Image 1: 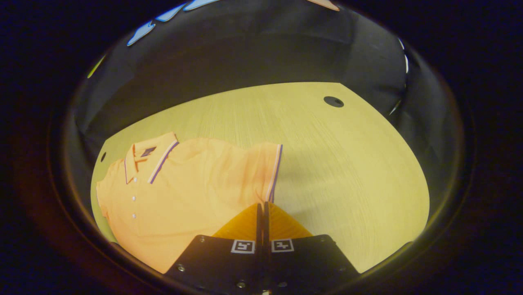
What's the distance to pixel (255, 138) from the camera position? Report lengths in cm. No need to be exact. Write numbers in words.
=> Twenty-two centimetres.
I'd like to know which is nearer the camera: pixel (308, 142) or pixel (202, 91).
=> Pixel (308, 142).
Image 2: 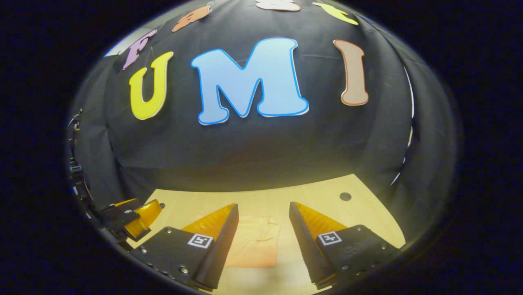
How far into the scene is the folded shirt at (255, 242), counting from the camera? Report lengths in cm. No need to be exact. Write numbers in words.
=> Twenty-six centimetres.
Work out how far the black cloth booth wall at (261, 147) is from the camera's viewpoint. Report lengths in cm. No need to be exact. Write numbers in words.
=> Forty centimetres.
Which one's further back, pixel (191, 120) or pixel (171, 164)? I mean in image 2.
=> Pixel (171, 164).
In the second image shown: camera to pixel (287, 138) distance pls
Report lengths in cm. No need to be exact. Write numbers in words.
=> Thirty-nine centimetres.
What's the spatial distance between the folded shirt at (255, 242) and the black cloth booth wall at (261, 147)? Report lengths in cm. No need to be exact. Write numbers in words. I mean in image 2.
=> Thirty centimetres.
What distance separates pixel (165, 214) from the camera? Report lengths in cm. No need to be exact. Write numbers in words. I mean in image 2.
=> Thirty-three centimetres.
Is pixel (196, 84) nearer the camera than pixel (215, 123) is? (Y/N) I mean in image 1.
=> N.
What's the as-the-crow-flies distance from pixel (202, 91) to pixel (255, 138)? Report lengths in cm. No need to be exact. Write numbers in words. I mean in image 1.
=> Twenty-eight centimetres.
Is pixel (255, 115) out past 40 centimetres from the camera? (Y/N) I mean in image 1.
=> N.
